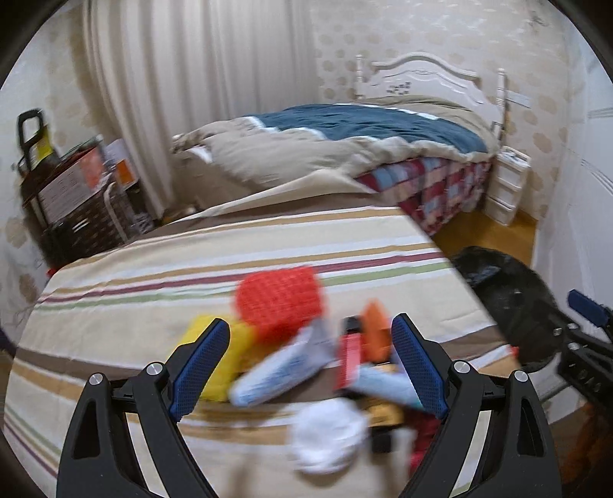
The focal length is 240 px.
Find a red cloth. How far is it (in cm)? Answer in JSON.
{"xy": [277, 301], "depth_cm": 17.8}
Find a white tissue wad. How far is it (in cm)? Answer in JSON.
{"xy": [328, 431], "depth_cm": 11.5}
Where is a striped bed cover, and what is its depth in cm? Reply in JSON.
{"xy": [115, 312], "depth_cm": 23.1}
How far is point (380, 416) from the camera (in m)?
0.13
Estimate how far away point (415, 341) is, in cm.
8.6
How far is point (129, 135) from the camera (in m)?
1.18
